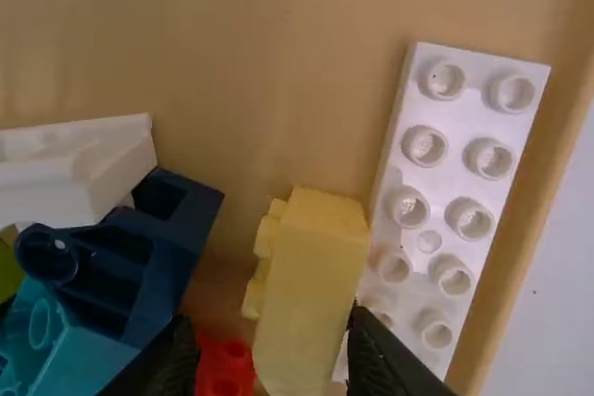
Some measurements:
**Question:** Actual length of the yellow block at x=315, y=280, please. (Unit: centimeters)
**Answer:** 5 cm

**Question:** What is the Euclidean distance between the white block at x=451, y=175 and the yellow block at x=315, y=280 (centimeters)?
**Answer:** 5 cm

